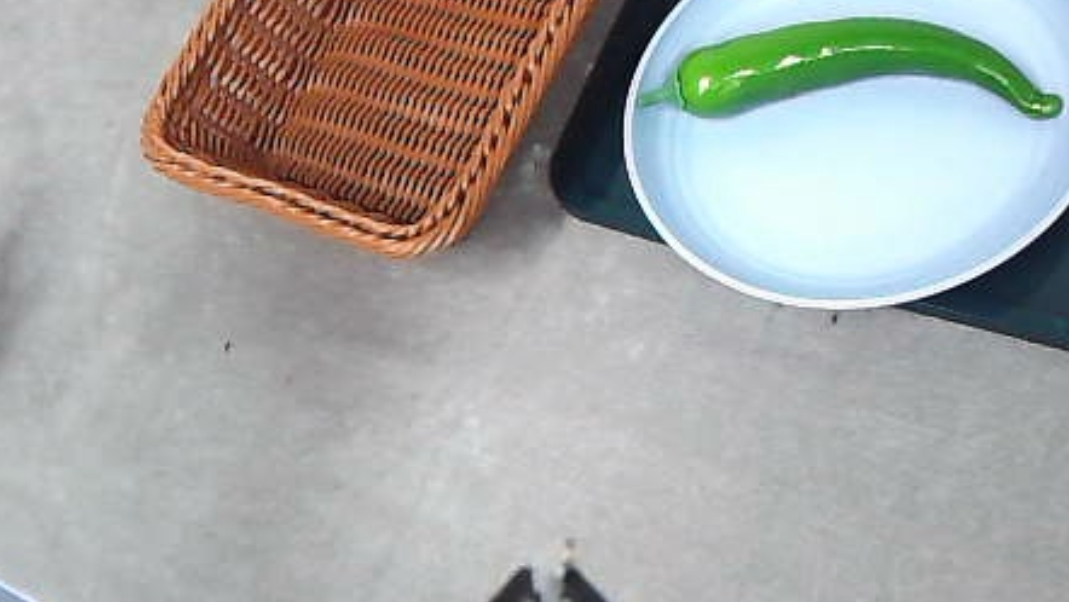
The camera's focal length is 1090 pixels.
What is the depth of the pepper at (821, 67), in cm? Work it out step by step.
Real span ≈ 14.2 cm
Opposite edges: (678, 67), (1017, 67)
Span in the image = 1017 − 678 = 339 px
Distance from the camera = focal length × real span ÷ span in the image = 1090 × 14.2 ÷ 339 = 45.7 cm
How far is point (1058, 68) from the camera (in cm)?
45.9
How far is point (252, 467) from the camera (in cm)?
52.9
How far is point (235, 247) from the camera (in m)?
0.58
